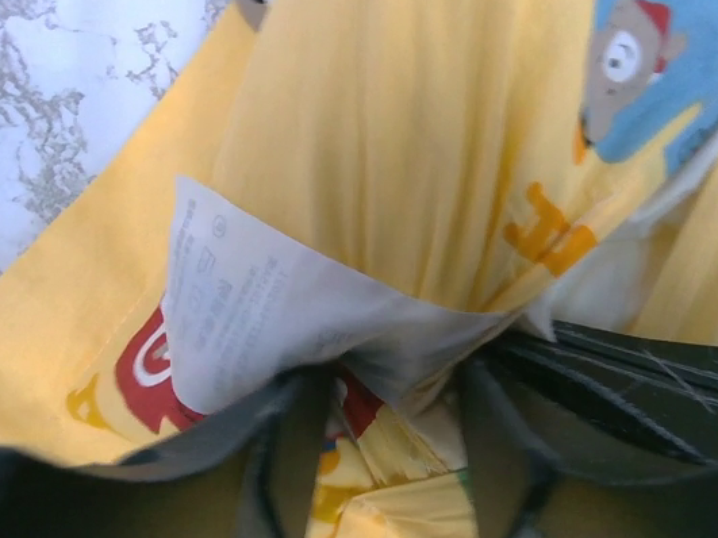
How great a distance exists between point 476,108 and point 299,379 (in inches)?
3.03

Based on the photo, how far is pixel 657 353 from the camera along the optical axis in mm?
111

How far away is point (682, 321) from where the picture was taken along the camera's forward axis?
148 millimetres

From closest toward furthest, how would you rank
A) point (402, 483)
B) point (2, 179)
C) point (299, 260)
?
point (299, 260) < point (402, 483) < point (2, 179)

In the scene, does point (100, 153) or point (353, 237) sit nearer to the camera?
point (353, 237)

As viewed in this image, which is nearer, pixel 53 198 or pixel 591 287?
pixel 591 287

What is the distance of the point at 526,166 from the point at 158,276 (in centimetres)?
11.8

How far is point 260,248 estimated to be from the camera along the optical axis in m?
0.125

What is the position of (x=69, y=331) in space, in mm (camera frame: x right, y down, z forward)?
(-94, 21, 176)

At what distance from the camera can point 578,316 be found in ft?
0.501

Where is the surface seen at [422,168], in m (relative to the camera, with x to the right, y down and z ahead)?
(0.015, -0.024, 0.129)

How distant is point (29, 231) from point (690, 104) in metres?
0.191

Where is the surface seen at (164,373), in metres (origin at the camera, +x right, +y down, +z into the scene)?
(-0.059, 0.032, 0.164)

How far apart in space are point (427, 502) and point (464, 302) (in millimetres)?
60

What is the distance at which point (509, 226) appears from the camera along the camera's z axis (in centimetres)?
13.2

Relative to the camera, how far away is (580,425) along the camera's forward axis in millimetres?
87

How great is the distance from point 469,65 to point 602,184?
1.69 inches

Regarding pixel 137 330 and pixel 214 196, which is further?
pixel 137 330

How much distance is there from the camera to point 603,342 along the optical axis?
0.122 metres

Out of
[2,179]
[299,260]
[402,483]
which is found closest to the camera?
[299,260]

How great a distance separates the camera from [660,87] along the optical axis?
0.406 feet

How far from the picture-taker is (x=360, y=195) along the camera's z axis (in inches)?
5.08

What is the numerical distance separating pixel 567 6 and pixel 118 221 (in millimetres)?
144
